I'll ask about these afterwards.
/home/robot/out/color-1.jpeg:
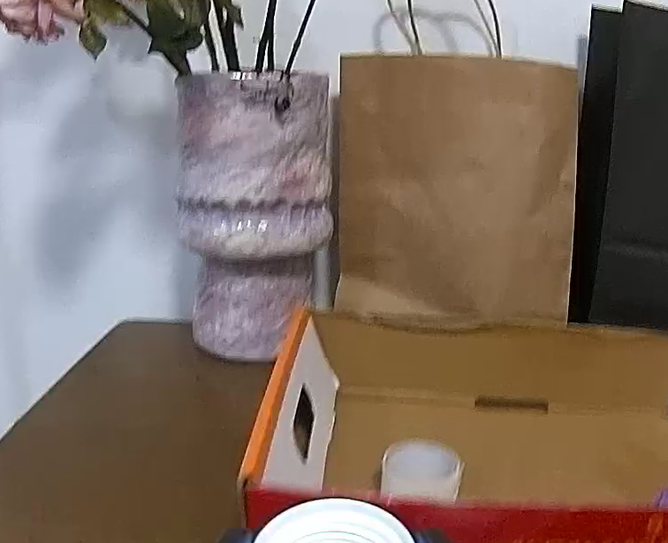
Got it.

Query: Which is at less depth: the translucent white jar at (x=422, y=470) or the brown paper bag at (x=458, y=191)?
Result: Of the brown paper bag at (x=458, y=191) and the translucent white jar at (x=422, y=470), the one nearer the lens is the translucent white jar.
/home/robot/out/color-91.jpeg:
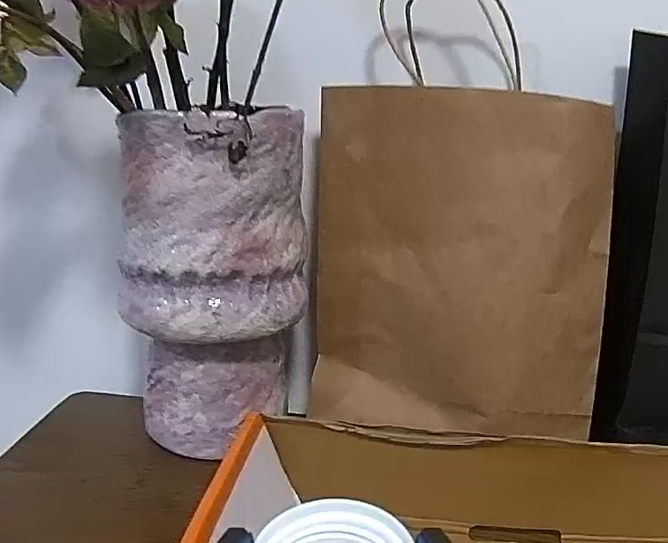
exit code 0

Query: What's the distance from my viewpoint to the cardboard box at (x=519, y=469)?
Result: From the lens, the cardboard box at (x=519, y=469) is about 36.4 centimeters away.
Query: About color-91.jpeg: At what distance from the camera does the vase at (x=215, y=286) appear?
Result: The vase at (x=215, y=286) lies at roughly 40.8 centimeters from the camera.
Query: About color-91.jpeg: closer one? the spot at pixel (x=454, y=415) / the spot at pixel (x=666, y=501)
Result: The spot at pixel (x=454, y=415) and the spot at pixel (x=666, y=501) differ in depth, and the closer of them is the spot at pixel (x=666, y=501).
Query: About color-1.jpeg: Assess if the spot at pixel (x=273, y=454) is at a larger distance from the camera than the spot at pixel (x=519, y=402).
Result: no
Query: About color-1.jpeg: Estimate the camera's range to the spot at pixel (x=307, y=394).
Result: The distance from the camera to the spot at pixel (x=307, y=394) comes out to 40.9 centimeters.
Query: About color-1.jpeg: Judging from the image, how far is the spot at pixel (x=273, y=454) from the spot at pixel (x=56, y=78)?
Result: The distance of the spot at pixel (x=273, y=454) from the spot at pixel (x=56, y=78) is about 50.3 centimeters.
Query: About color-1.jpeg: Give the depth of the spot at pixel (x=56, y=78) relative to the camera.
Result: The depth of the spot at pixel (x=56, y=78) is 62.5 centimeters.
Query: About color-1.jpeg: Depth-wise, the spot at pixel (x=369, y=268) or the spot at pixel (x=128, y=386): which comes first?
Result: Of the two, the spot at pixel (x=369, y=268) and the spot at pixel (x=128, y=386), the one nearest the camera is the spot at pixel (x=128, y=386).
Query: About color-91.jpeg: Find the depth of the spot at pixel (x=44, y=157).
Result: The spot at pixel (x=44, y=157) appears at a camera distance of 54.1 centimeters.
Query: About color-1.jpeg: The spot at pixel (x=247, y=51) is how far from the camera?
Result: The distance from the camera to the spot at pixel (x=247, y=51) is 59.4 centimeters.
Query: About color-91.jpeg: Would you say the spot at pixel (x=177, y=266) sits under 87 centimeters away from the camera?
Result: yes
